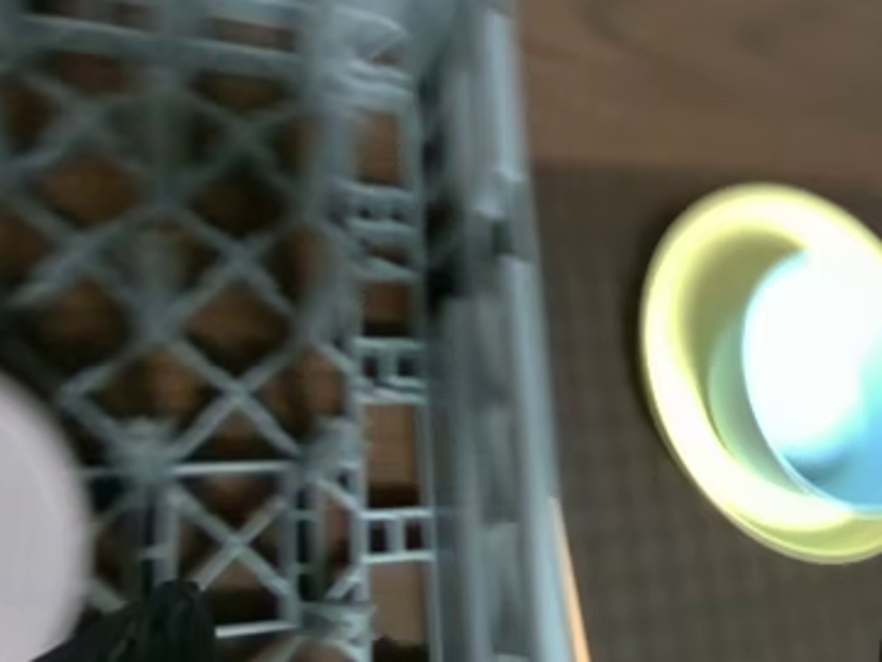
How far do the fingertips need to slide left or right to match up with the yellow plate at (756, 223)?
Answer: 4.5 inches to the right
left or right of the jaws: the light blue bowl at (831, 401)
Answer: Right
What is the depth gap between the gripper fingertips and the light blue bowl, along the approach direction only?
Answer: 11.3 inches
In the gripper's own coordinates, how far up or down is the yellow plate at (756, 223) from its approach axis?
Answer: 2.2 inches down
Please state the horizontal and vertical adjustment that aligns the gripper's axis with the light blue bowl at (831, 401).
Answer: 6.1 inches to the right; 5.5 inches down
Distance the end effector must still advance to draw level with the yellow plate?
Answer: 12.8 inches
